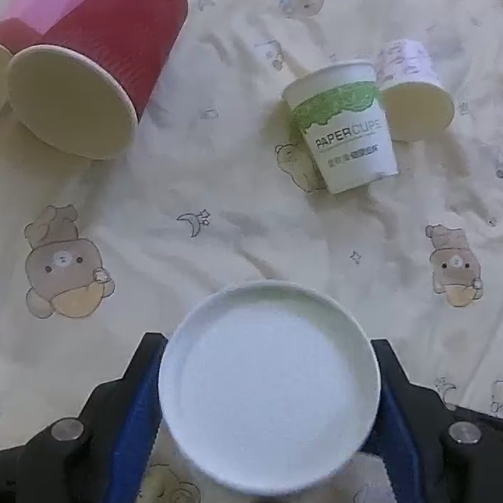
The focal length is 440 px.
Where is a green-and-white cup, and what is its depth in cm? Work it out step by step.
Pixel: (344, 128)
Endpoints: (324, 67), (360, 186)
Span in the image = √((360 − 324)² + (186 − 67)²) = 124 px
Actual span ≈ 8.4 cm
Depth = focal length × actual span ÷ span in the image = 440 × 8.4 ÷ 124 = 29.8 cm
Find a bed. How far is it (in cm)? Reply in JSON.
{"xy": [191, 181], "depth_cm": 27.9}
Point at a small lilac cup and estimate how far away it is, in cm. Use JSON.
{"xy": [411, 96], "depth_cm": 31.8}
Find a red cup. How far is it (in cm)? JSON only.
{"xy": [102, 68], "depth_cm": 19.0}
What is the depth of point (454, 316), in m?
0.32
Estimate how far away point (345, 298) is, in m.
0.29
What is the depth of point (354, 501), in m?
0.24
